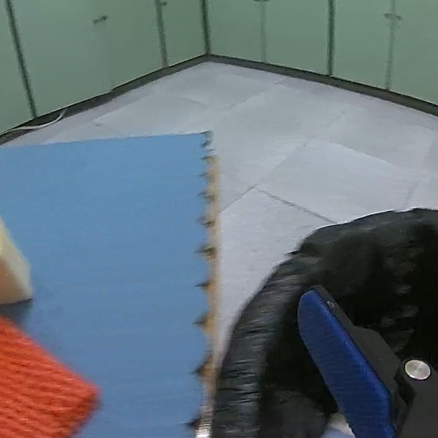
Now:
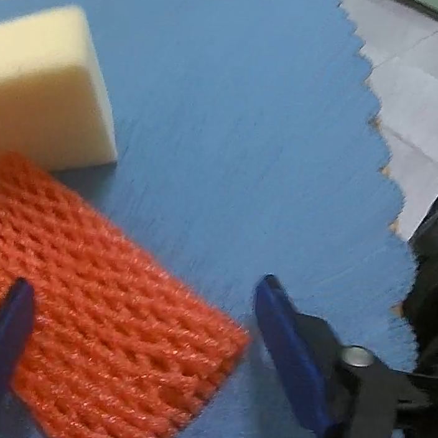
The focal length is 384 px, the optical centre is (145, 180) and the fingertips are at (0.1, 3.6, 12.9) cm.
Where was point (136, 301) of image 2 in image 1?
[38, 374]
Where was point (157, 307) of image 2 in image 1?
[49, 376]
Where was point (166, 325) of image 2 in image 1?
[54, 384]
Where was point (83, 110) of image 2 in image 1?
[4, 276]
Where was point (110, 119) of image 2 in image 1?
[25, 273]
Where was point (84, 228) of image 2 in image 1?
[11, 339]
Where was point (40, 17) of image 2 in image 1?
out of view
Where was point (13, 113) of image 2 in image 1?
out of view
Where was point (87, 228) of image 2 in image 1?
[13, 339]
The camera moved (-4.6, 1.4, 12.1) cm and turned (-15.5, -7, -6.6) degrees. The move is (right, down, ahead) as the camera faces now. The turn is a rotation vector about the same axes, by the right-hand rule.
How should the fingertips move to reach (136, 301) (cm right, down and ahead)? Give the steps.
Match in image 1: (38, 374)
Lens distortion: too large to triangulate
Estimated depth ≈ 12.0 cm
Right of the camera = (x − centre x) × depth / focal length = (136 − 145) × 12.0 / 384 = -0.3 cm
Down from the camera = (y − centre y) × depth / focal length = (301 − 180) × 12.0 / 384 = 3.8 cm
From the fingertips = (right, down, depth) − fingertips = (-0.3, 3.8, 12.0) − (0.1, 3.6, 12.9) = (-0.4, 0.2, -0.9) cm
Between the fingers? yes
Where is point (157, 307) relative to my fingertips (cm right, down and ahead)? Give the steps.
Match in image 1: (49, 376)
Lens distortion: too large to triangulate
Estimated depth ≈ 11.8 cm
Right of the camera ≈ 0.4 cm
Down from the camera ≈ 4.1 cm
From the fingertips = (right, down, depth) − fingertips = (0.4, 4.1, 11.8) − (0.1, 3.6, 12.9) = (0.3, 0.5, -1.1) cm
Between the fingers? yes
